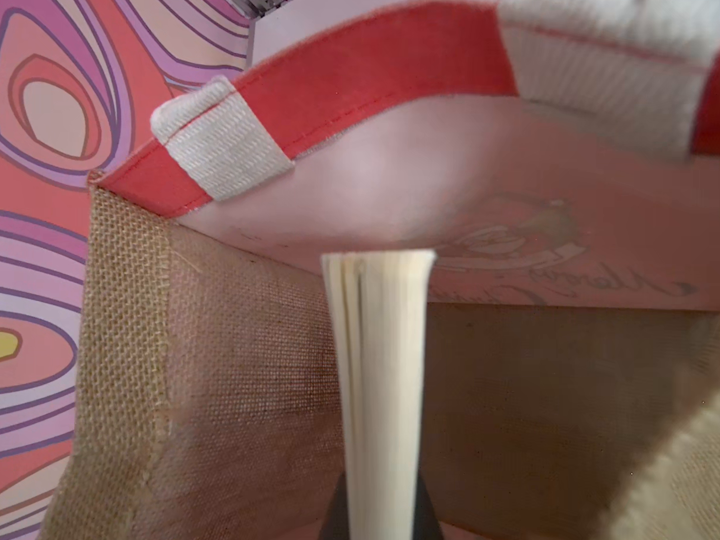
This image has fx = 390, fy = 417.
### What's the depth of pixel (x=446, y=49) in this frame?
9.5 cm from the camera.

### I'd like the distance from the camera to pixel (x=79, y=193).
Maybe 38.6 cm.

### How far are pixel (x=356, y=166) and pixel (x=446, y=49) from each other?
Looks like 6.5 cm.

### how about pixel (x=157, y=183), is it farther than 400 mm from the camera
Nope

